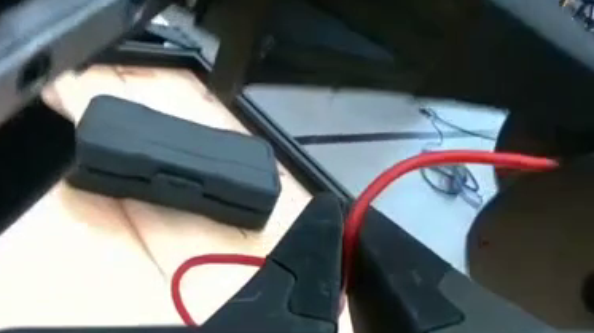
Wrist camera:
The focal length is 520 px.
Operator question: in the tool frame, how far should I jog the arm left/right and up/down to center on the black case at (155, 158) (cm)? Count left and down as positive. 11.1, 9.3
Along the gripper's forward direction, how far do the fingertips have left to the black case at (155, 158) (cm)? 24.3
